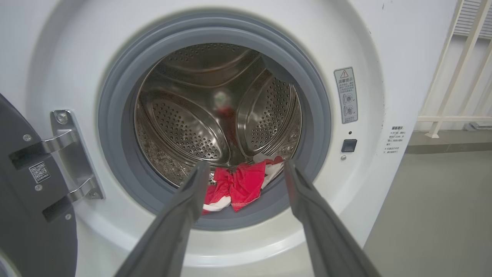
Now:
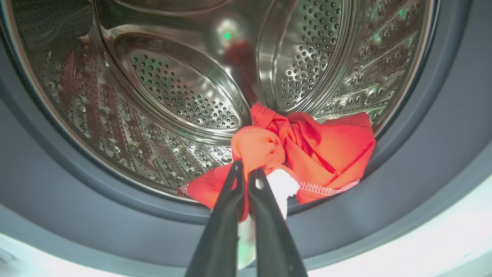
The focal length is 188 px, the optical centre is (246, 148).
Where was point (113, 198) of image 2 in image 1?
[162, 185]
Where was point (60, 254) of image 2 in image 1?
[144, 202]
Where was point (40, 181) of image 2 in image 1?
[140, 167]
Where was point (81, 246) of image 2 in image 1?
[155, 199]
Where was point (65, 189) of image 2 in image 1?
[146, 174]
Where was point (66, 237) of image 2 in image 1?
[150, 193]
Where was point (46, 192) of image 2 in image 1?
[142, 172]
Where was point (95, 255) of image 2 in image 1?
[159, 206]
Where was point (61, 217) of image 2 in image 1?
[147, 185]
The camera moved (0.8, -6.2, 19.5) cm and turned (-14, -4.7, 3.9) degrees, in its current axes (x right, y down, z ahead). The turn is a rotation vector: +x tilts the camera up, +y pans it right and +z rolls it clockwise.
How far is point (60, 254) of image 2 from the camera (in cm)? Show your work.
Match in image 1: (144, 202)
Lens distortion: too large to triangulate
Estimated depth ≈ 13.8 cm
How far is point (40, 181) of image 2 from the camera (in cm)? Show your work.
Match in image 1: (140, 167)
Lens distortion: too large to triangulate
Estimated depth ≈ 13.9 cm
